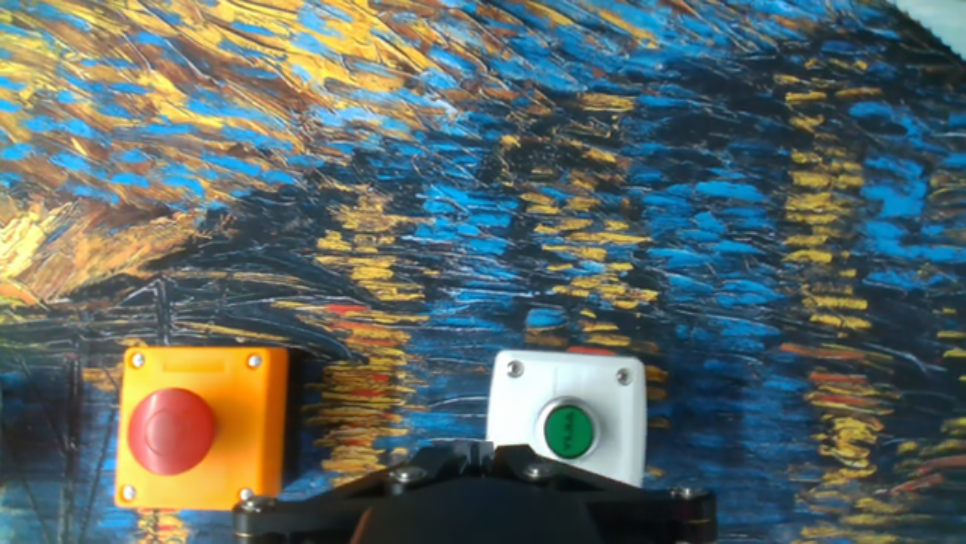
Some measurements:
Comparing the red button seen at (172, 417) and the small green button seen at (568, 428), the physically smaller object is the small green button.
The side of the image the small green button seen at (568, 428) must move toward to reach the orange box seen at (239, 380) is the left.
Since the red button seen at (172, 417) won't move, the small green button seen at (568, 428) must go to the left in the image to meet it.
